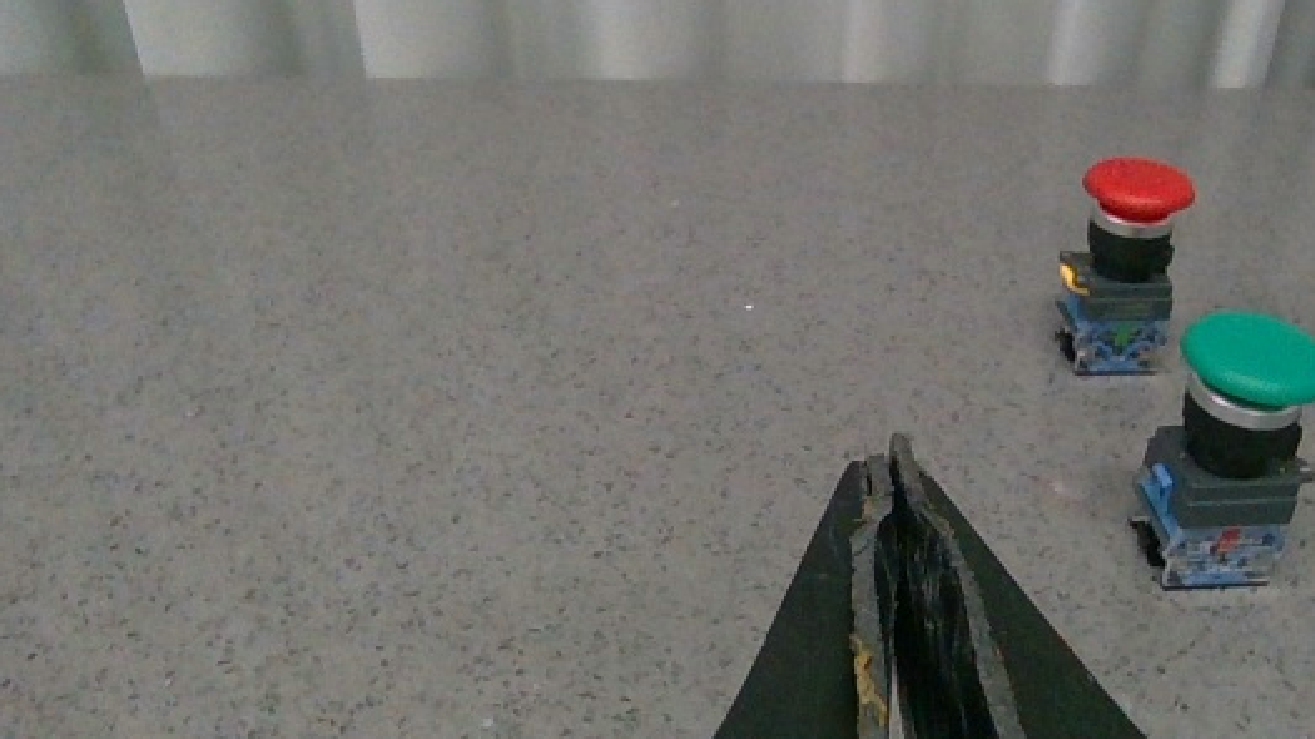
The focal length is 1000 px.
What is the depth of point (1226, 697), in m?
0.257
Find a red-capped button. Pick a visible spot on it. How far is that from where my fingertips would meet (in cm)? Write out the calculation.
Where the fingertips would meet: at (877, 451), depth ≈ 10.2 cm
Red-capped button: at (1135, 191), depth ≈ 35.0 cm
Ahead = object depth - fingertip depth = 35.0 - 10.2 = 24.8 cm
Right of the fingertips ≈ 11.6 cm
Down from the fingertips ≈ -4.6 cm
Total distance = √(ahead² + right² + down²) = √(24.8² + 11.6² + (-4.6)²) = 27.8 cm
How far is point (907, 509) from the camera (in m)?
0.087
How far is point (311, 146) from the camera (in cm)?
57.9
